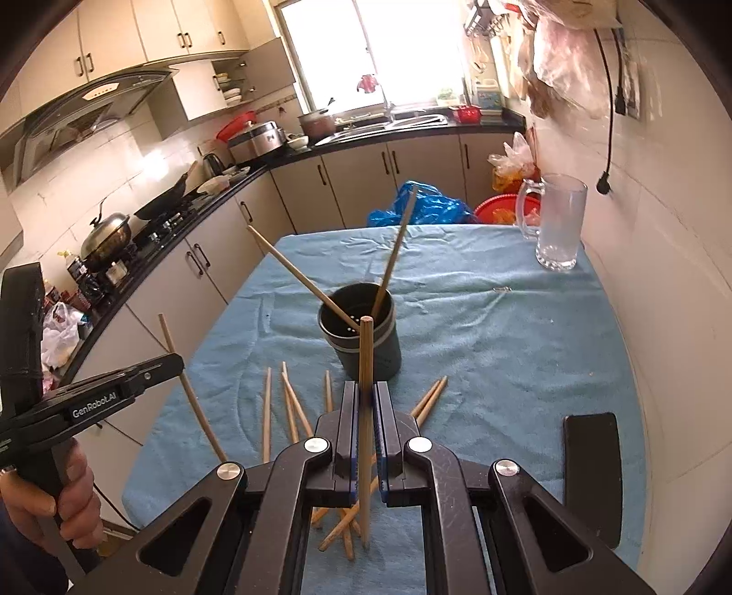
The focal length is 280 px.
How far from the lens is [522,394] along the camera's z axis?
0.277 m

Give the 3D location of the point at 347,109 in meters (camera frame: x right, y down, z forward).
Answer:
(-0.096, -1.480, 1.610)

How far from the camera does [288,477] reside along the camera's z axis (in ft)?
0.209

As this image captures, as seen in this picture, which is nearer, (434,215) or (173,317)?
(434,215)

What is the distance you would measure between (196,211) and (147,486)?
124.0 centimetres

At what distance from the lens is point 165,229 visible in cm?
100.5

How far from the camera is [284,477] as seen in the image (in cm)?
6.3

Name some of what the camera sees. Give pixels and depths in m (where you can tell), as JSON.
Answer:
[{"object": "dark round utensil holder", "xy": [345, 347], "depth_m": 0.286}, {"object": "black phone", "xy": [592, 462]}, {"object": "blue cloth", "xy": [494, 330], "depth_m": 0.349}, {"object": "glass mug", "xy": [560, 224]}]

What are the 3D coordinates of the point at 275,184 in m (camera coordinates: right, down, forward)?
(-0.524, -0.808, 1.537)

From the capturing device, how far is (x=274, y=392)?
14.37 inches

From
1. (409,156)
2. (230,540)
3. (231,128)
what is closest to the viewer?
(230,540)

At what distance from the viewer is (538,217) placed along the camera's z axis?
2.396 feet

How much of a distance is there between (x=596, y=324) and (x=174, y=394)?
683 mm

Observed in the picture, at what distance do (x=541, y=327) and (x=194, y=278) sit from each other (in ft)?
4.025

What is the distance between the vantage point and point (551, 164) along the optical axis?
735mm

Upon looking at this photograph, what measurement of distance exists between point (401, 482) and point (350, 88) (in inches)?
84.92

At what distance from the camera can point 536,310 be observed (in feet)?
1.147

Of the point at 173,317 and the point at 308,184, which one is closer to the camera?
the point at 173,317
